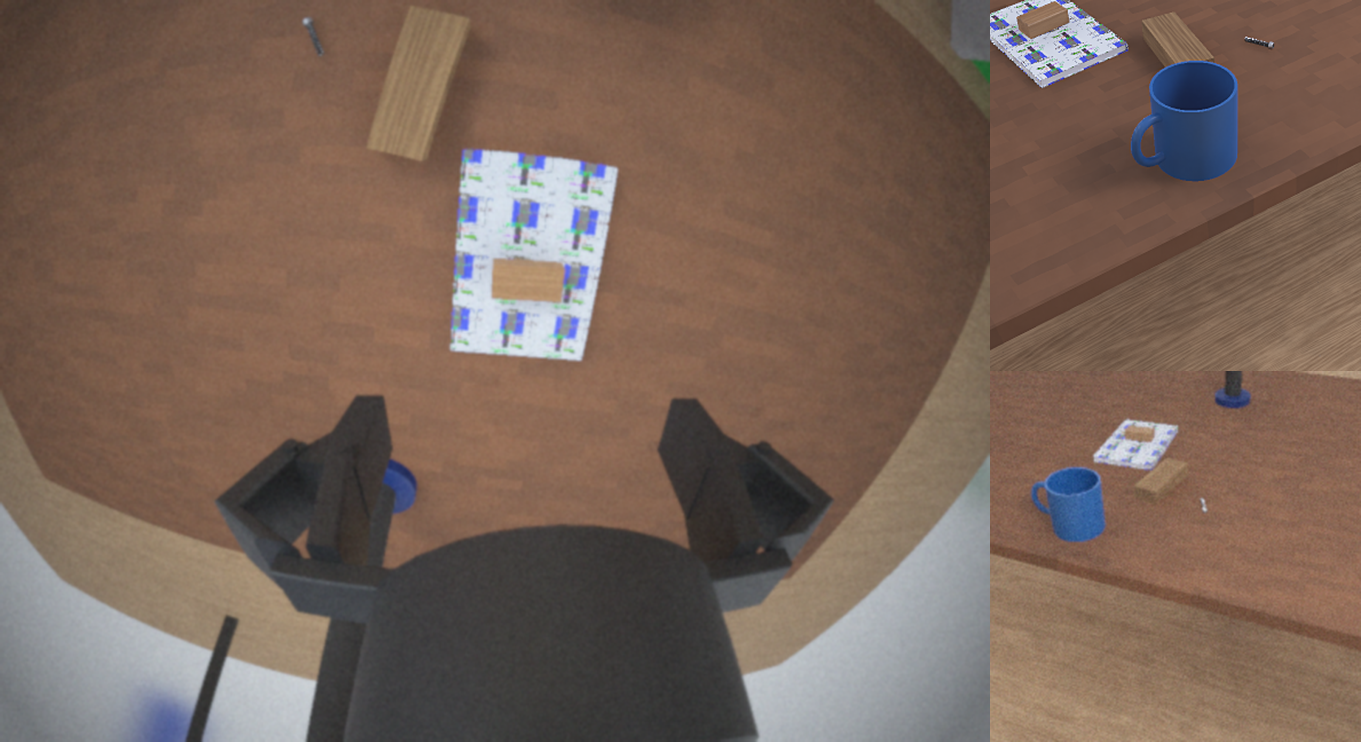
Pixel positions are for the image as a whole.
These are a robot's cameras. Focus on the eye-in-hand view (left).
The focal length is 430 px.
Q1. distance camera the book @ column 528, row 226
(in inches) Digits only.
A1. 13.6

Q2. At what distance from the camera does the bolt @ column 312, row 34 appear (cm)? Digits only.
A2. 25.2

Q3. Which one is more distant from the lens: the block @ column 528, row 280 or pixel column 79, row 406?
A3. pixel column 79, row 406

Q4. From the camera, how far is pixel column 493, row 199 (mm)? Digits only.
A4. 332

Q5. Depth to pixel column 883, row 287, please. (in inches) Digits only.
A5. 14.7

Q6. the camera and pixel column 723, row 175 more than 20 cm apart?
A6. yep

